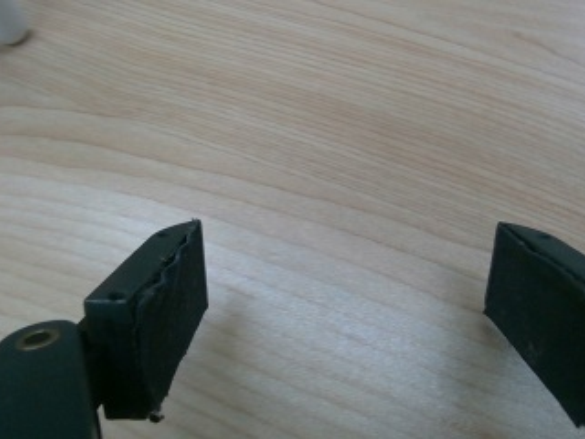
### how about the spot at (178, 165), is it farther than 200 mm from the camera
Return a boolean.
False

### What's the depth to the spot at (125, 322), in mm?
About 62 mm.

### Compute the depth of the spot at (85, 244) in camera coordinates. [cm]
About 12.6 cm.

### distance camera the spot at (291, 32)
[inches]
About 6.5 in.

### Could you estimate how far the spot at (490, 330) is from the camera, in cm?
About 10.4 cm.

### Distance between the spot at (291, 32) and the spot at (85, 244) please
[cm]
About 11.3 cm.

